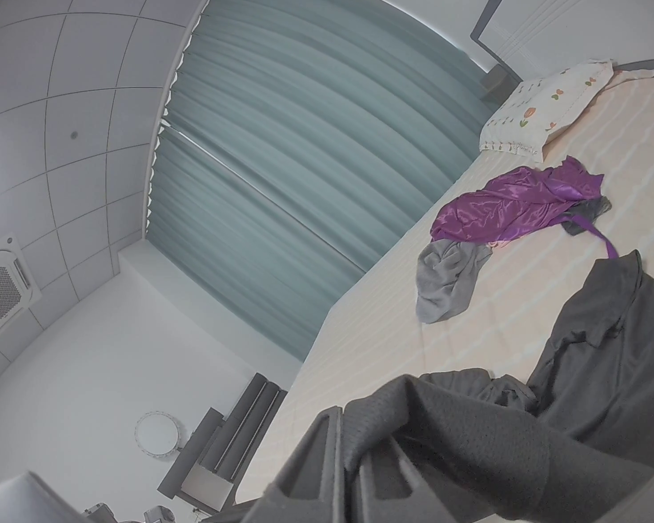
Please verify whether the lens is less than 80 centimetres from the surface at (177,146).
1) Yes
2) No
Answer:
2) No
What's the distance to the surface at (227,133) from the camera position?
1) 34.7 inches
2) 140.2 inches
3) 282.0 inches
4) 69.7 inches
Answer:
4) 69.7 inches
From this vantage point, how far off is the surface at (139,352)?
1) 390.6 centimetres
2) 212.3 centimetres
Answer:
2) 212.3 centimetres
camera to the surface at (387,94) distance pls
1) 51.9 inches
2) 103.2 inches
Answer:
1) 51.9 inches
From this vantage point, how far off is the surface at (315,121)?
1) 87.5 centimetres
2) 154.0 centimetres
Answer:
2) 154.0 centimetres
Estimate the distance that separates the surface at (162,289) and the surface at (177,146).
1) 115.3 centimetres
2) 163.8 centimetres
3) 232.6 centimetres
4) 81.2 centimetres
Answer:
2) 163.8 centimetres
